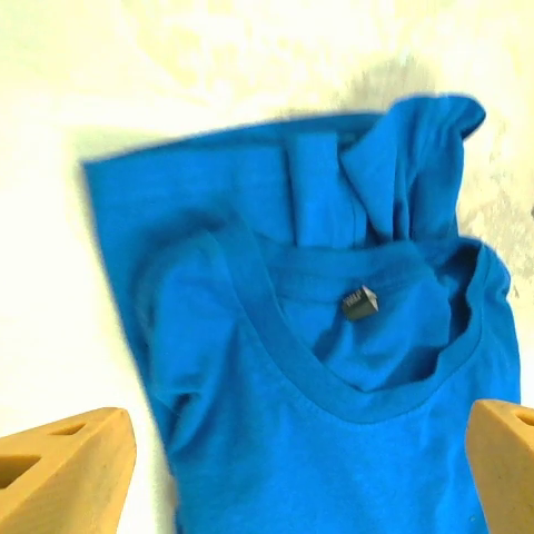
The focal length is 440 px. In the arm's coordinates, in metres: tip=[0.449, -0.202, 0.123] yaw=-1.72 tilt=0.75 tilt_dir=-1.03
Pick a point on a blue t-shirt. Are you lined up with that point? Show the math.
Blue t-shirt: at (308, 419)
Spot straight below the gripper: (156, 350)
Error right in the picture: about 0.065 m
Error up in the picture: about -0.037 m
Picture right, in the arm's axes = (cos(yaw), sin(yaw)) = (cos(-1.72), sin(-1.72)) = (-0.149, -0.989)
Picture up, in the arm's axes = (-sin(yaw), cos(yaw)) = (0.989, -0.149)
Move = error right * picture right + error up * picture up = 0.065 * (-0.149, -0.989) + (-0.037) * (0.989, -0.149) = (-0.046, -0.059) m
Target = tip + move = (0.449, -0.202) + (-0.046, -0.059) = (0.403, -0.261) m
Distance to move = sqrt((-0.046)^2 + (-0.059)^2) = 0.075 m
Lined up (within 0.02 m)? 0.075 >= 0.02, so no
